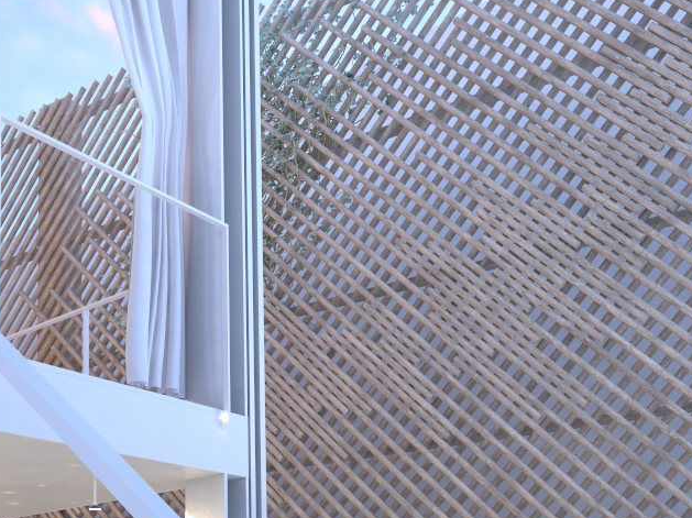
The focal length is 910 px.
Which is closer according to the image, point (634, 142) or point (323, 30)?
point (634, 142)

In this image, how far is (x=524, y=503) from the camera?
374 cm

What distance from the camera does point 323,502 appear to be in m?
4.25

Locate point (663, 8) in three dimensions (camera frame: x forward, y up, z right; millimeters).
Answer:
(5472, 1244, 1686)

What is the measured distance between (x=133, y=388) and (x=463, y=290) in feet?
7.50

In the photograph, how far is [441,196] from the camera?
14.5ft

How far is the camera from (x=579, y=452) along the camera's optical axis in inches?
192

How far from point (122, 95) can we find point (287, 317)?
190 centimetres

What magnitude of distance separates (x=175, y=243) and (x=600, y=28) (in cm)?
252

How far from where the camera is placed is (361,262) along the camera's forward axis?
4597 mm

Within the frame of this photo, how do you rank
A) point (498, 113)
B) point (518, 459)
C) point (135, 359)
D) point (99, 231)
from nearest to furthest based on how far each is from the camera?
point (135, 359) → point (518, 459) → point (498, 113) → point (99, 231)

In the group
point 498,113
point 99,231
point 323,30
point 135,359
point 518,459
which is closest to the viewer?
point 135,359

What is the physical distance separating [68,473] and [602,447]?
332cm

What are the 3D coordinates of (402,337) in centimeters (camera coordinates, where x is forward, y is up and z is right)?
(426, -35, 26)

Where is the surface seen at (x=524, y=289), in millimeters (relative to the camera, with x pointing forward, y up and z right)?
(4029, -137, 761)

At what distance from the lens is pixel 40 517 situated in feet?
17.2

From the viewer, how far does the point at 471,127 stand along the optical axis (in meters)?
4.45

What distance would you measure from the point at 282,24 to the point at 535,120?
1.61m

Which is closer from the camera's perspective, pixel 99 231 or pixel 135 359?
pixel 135 359

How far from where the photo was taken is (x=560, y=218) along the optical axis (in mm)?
4058

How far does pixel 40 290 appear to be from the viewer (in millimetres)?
5821

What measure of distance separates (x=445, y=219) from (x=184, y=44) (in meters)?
1.82
